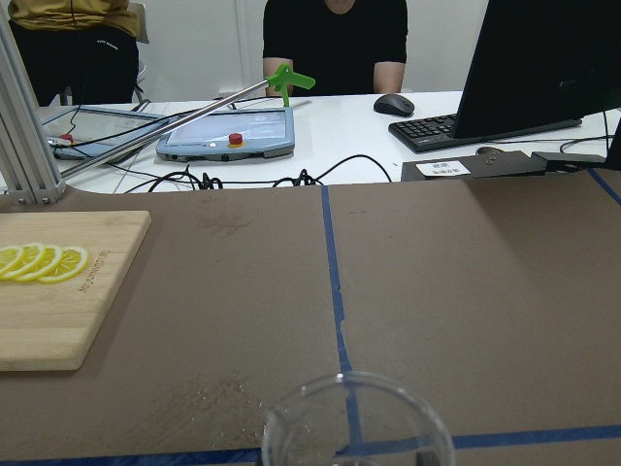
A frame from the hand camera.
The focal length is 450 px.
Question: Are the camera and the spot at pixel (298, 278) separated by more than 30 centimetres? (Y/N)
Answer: Y

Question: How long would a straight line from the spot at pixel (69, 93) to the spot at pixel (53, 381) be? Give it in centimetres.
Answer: Approximately 143.3 centimetres.

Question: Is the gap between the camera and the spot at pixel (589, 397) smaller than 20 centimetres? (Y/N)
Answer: N

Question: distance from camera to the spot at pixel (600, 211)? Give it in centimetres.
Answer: 59.1 centimetres or so.

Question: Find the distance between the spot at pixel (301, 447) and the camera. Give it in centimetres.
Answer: It's about 31.1 centimetres away.

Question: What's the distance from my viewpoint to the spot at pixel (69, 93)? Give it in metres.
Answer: I'd estimate 1.538 metres.

